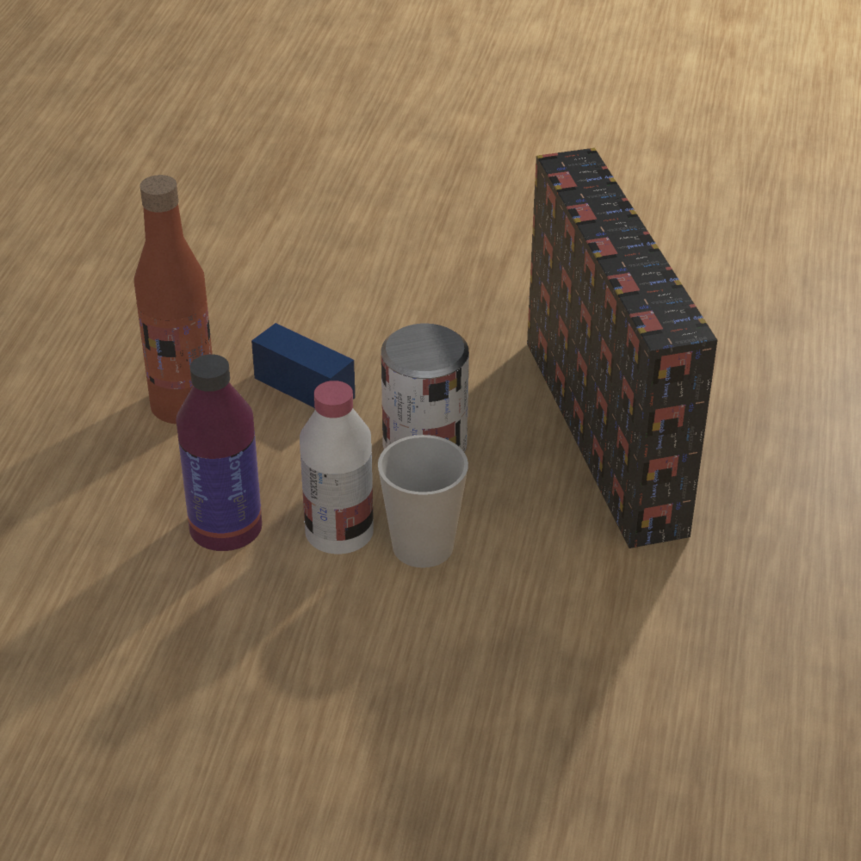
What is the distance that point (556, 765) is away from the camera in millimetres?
1249

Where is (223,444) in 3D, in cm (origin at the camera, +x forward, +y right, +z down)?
(134.4, -16.1, 1.1)

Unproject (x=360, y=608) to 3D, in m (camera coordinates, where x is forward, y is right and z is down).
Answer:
(1.368, -0.056, 0.141)

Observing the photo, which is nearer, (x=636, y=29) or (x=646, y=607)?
(x=646, y=607)

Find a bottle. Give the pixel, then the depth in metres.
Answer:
[337,473], 1.358 metres

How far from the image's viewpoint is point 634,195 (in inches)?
72.06

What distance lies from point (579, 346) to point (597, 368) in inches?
1.83

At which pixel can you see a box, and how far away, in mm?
(618,346), 1359 mm

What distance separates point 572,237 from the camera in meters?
1.433

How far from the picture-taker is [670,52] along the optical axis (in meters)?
2.070

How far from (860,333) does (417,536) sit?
0.530m

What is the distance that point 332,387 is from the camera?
1.346 m

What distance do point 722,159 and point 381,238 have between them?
0.400m

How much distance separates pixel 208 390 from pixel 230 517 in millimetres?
121

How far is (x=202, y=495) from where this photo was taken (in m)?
1.380

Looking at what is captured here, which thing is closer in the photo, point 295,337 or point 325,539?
point 325,539

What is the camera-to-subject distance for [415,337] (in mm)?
1457

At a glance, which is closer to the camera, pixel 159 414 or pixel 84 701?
pixel 84 701

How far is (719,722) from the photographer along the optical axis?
128.0 centimetres
